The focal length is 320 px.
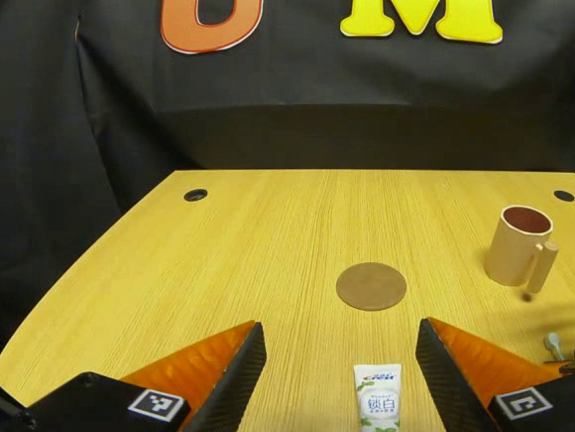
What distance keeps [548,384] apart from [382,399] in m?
0.21

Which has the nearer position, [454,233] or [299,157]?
[454,233]

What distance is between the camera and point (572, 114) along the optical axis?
486mm

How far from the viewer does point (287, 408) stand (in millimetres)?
239

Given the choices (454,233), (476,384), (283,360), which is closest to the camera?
(476,384)

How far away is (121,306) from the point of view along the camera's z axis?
364mm

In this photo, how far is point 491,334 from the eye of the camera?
26.8 centimetres

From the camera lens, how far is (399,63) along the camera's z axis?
0.54 meters

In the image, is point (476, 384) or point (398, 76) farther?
point (398, 76)

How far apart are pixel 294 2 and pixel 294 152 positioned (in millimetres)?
378

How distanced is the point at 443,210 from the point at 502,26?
0.47 meters

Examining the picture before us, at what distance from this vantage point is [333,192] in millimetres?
597

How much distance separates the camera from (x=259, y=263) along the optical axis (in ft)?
1.42

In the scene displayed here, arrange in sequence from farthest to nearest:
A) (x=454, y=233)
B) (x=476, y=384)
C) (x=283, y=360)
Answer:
(x=454, y=233) > (x=283, y=360) > (x=476, y=384)

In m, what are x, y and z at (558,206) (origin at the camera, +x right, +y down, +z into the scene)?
(0.518, -0.015, 0.449)

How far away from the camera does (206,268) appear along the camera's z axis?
430 mm

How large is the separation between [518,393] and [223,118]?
2.381 feet

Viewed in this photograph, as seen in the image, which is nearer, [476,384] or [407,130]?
[476,384]

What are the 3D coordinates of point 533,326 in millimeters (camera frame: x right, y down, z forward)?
(267, 149, 256)

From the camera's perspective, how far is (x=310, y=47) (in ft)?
1.84

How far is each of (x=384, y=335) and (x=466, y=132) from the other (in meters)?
0.54

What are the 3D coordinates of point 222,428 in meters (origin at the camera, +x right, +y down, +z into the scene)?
(-0.026, 0.080, 0.083)

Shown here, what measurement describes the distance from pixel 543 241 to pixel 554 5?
0.63m
